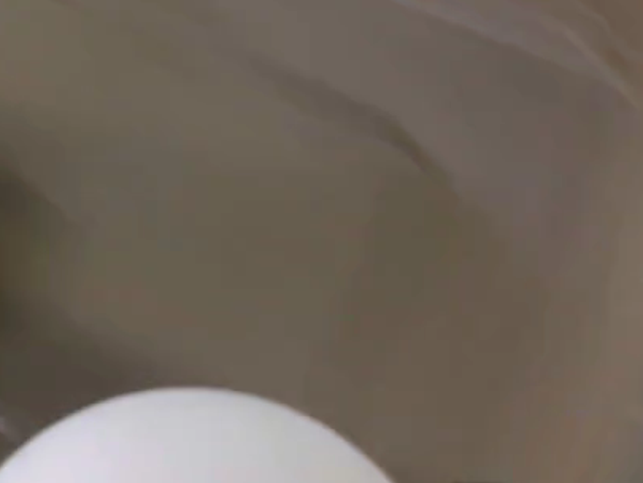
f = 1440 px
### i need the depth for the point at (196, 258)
33.9cm.

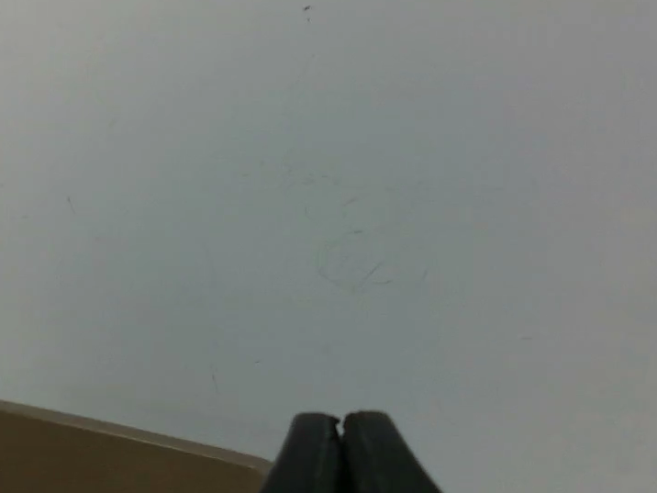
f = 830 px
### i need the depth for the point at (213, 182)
64.8cm.

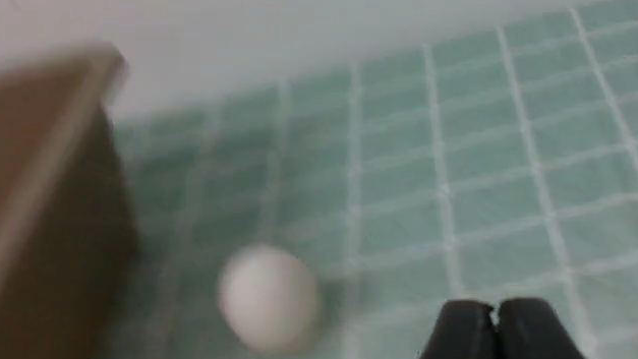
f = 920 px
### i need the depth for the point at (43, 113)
50.4cm.

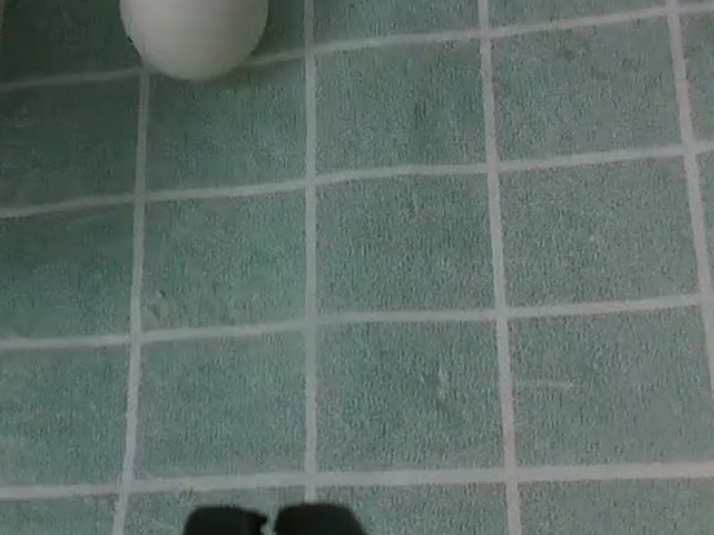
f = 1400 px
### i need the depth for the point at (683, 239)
35.7cm.

